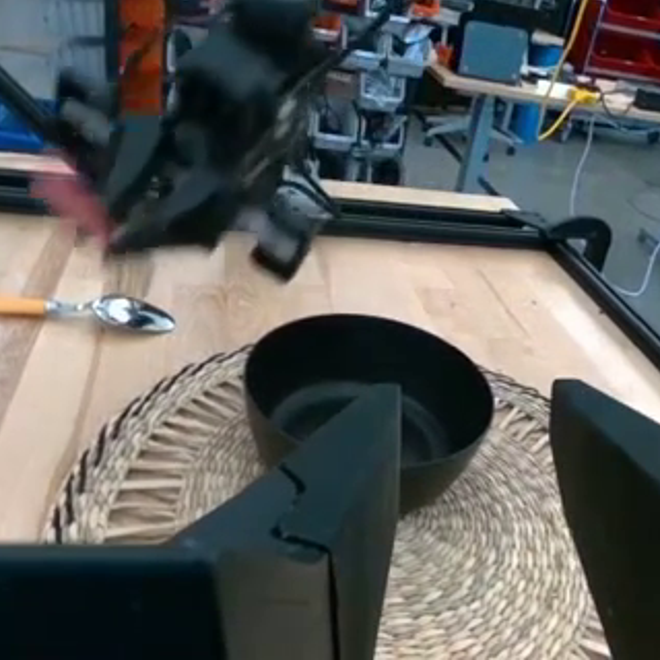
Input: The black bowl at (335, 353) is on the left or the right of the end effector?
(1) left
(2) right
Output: (1) left
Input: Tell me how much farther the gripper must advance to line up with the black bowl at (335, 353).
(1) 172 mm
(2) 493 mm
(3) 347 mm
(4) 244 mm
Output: (3) 347 mm
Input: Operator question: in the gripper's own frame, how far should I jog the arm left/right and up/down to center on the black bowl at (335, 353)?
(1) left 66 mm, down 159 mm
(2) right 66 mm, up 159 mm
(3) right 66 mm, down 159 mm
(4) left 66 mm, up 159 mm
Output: (1) left 66 mm, down 159 mm
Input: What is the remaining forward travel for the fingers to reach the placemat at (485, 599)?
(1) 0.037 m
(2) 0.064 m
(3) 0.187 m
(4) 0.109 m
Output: (3) 0.187 m
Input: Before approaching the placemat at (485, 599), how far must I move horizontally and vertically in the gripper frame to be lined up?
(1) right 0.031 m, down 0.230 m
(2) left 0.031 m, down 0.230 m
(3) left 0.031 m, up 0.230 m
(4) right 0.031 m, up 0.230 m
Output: (1) right 0.031 m, down 0.230 m
